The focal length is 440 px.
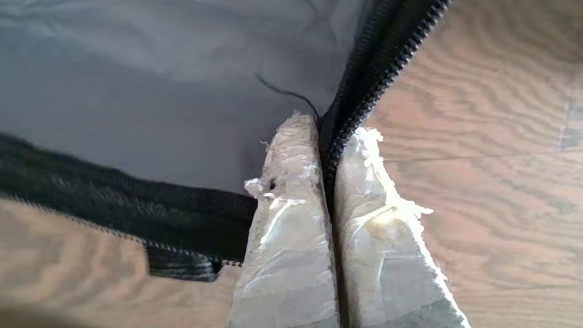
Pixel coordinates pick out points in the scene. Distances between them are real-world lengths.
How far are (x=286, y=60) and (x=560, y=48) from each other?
19.7cm

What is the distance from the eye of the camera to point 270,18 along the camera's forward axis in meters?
0.265

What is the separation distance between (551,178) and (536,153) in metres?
0.027

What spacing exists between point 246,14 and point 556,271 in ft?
1.110

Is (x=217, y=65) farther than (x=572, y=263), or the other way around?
(x=572, y=263)

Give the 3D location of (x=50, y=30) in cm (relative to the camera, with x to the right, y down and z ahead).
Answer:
(-15.3, -8.4, 27.2)

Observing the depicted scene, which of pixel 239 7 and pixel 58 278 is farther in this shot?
pixel 58 278

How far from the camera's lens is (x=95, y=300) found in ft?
1.282

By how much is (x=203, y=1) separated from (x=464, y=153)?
219mm

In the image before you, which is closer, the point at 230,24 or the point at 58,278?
the point at 230,24

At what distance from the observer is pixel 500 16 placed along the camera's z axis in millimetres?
297

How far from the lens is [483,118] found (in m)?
0.326

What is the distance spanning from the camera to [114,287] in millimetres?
385

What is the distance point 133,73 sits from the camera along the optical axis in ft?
0.891

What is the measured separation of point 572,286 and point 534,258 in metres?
0.051

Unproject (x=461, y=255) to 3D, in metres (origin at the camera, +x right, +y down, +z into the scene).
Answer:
(0.144, 0.077, 0.376)

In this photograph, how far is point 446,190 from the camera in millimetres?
350

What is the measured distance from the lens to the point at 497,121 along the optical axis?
32.7 centimetres

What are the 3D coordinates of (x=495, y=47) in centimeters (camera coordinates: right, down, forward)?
(14.2, -8.1, 30.6)

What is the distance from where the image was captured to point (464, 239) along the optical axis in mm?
369

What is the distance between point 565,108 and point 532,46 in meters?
0.056
